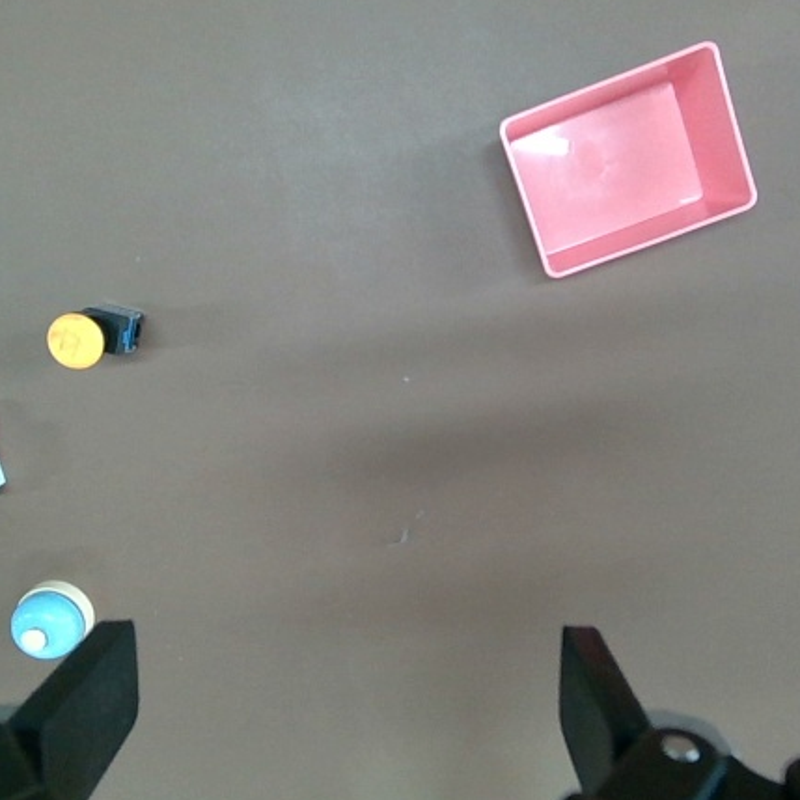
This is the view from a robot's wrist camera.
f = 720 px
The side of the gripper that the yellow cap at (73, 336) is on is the left.
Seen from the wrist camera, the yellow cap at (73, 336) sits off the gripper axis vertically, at 5.2 centimetres up.
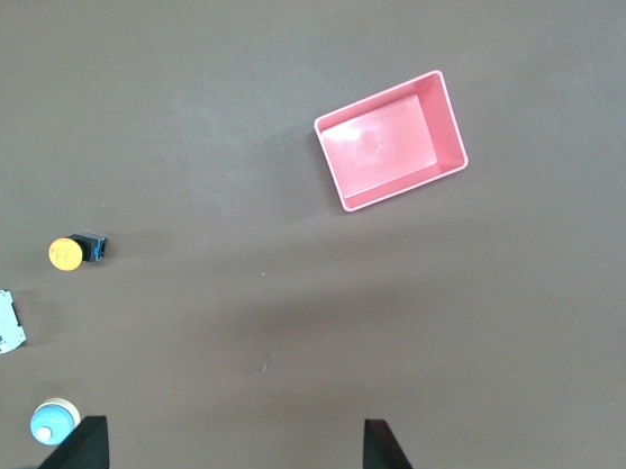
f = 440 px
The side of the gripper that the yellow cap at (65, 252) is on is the left.
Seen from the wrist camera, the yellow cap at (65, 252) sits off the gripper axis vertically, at 4.2 centimetres up.
